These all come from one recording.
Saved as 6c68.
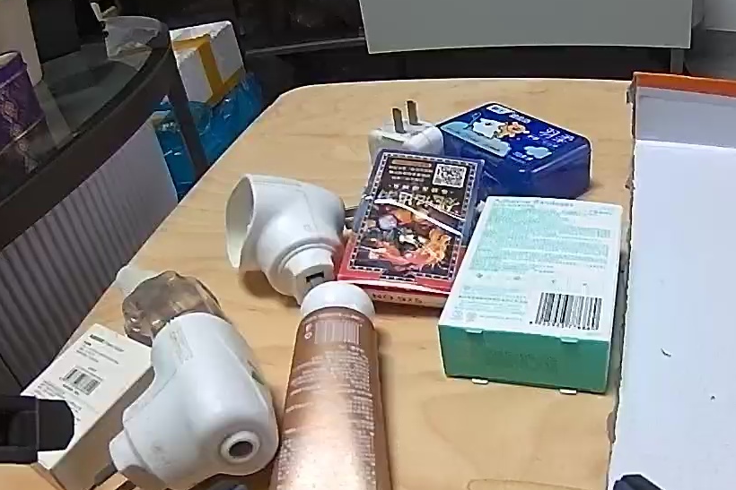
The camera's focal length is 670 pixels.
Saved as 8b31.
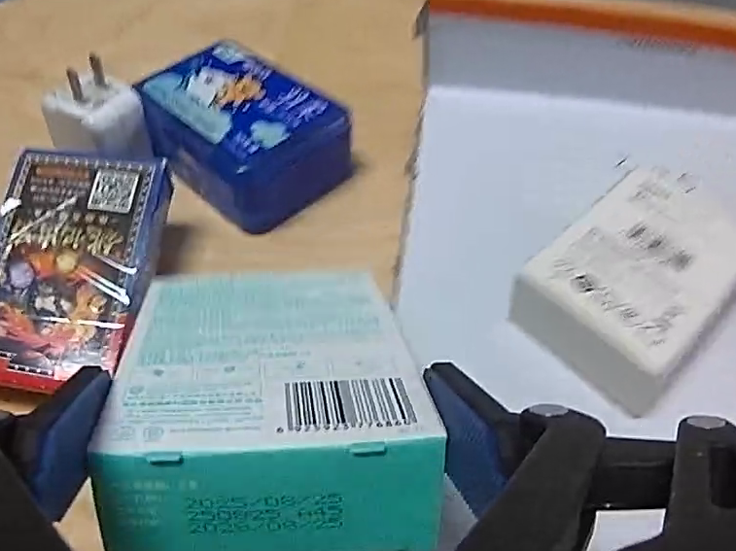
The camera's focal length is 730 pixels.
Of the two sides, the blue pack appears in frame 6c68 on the right.
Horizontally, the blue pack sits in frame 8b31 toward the left.
